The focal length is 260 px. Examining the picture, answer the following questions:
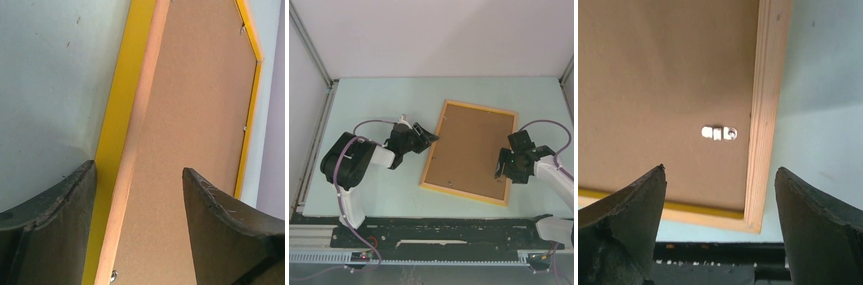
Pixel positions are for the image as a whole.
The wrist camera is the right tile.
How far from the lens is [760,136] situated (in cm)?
18.2

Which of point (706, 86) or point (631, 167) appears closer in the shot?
point (706, 86)

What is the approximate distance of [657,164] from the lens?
0.22 m

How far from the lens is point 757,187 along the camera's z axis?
0.21 metres

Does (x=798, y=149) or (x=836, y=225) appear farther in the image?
(x=798, y=149)

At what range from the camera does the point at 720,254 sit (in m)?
0.28

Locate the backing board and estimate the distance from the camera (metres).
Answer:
(617, 77), 0.182 metres

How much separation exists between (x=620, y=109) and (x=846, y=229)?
177mm

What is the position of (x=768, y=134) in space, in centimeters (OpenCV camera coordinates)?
(3.4, -0.5, 18.0)

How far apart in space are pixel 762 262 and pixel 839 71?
0.21 m

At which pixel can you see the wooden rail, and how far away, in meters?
(768, 89), 0.165 meters

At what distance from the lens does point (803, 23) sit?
0.466 feet

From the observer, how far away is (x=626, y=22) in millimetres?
160

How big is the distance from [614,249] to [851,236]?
66mm

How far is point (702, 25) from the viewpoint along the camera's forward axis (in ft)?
0.50

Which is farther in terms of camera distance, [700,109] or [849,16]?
[700,109]

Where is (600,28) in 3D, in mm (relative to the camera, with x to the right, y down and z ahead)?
(-78, -74, 165)

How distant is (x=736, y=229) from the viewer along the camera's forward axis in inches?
9.55

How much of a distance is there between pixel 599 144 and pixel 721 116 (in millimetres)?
113
